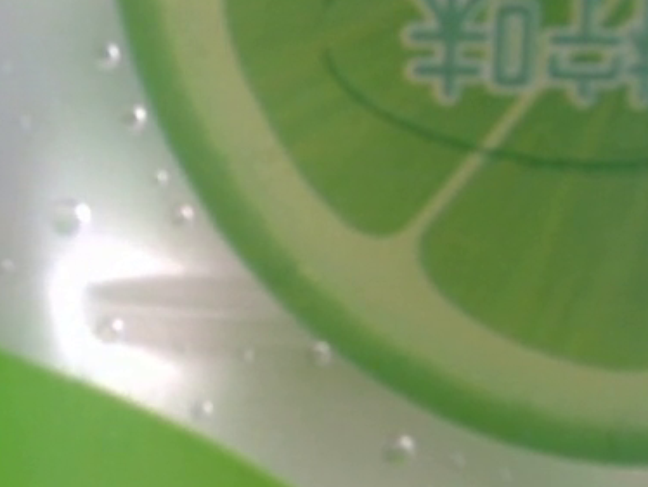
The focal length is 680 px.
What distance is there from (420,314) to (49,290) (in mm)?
28

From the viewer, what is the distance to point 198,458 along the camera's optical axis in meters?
0.051

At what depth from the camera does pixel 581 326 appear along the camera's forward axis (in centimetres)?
5.4

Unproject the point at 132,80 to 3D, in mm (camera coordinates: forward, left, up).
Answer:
(50, 15, 12)

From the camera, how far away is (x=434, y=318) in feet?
0.173

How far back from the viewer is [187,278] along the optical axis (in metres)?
0.052

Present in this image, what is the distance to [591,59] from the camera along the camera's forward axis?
5.3 cm

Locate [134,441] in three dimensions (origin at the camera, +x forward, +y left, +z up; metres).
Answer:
(0.050, 0.014, -0.015)

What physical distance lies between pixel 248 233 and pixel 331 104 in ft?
0.038

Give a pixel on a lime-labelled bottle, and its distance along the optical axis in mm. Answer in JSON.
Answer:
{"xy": [349, 220], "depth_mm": 52}

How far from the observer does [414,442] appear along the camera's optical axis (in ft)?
0.173

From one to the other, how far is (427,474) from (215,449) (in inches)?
0.63

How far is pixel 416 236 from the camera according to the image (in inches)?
2.05

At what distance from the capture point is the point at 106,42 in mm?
50
